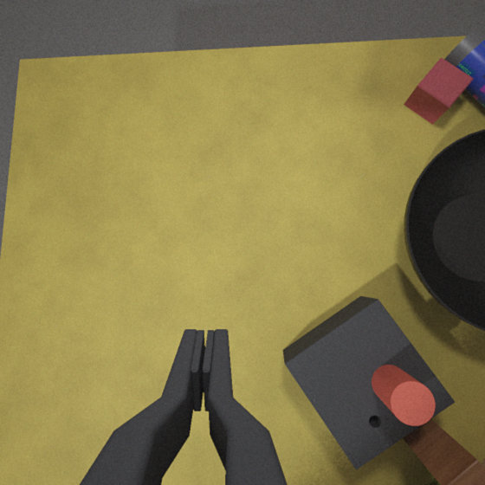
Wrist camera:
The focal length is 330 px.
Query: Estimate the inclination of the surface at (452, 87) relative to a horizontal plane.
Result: 0°
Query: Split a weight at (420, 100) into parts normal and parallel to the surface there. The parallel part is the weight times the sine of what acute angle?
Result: 90°
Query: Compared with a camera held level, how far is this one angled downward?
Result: 81°
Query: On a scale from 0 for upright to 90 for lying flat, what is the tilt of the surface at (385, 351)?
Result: 90°
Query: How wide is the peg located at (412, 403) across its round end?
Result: 3.2 centimetres
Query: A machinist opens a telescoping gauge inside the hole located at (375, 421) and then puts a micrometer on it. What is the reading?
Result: 1.1 centimetres
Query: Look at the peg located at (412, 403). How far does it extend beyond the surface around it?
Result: 4.9 centimetres
